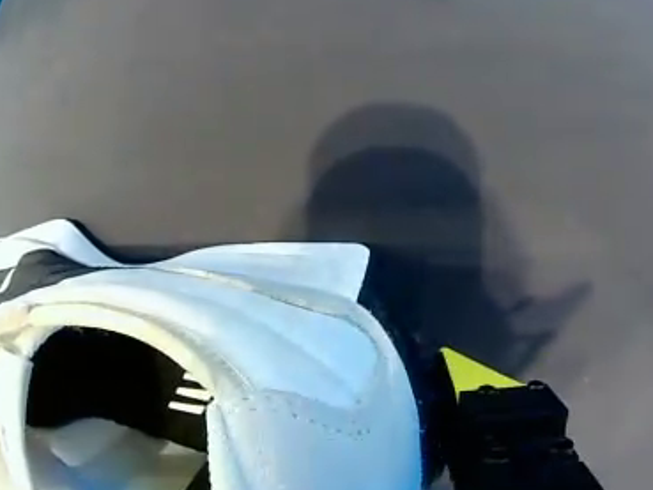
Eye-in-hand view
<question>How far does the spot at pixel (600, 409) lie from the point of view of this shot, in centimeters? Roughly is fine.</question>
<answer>Approximately 13 cm</answer>
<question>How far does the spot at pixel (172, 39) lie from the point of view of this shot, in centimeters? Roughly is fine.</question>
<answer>Approximately 16 cm</answer>
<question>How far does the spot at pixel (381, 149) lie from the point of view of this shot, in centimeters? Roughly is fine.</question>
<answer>Approximately 14 cm</answer>
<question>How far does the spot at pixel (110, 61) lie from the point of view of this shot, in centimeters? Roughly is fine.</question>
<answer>Approximately 16 cm</answer>
